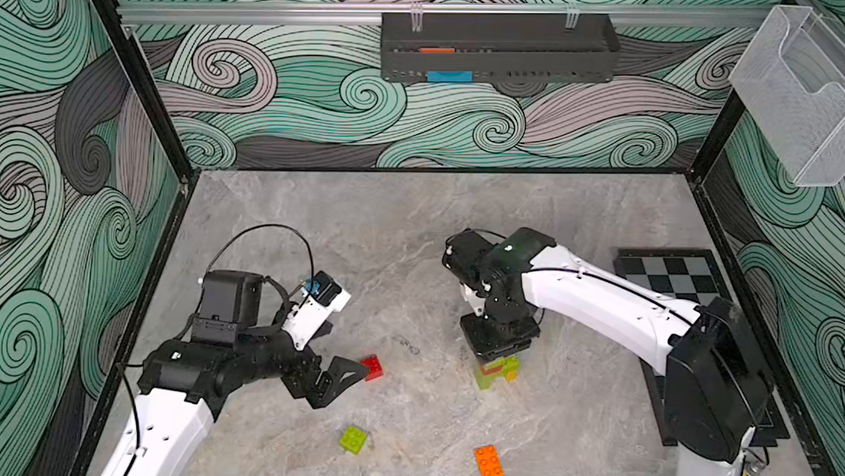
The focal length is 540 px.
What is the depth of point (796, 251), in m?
0.972
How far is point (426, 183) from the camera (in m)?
1.219
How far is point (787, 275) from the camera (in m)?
0.992
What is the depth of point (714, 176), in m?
1.232
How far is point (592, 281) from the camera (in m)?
0.569
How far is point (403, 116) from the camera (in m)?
1.177
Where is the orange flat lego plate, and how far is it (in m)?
(488, 460), 0.829 m
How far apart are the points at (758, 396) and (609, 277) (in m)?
0.169
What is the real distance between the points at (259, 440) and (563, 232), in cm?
69.5
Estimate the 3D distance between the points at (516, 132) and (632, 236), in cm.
33.2
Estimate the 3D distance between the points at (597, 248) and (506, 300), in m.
0.519
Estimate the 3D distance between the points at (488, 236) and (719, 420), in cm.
33.5
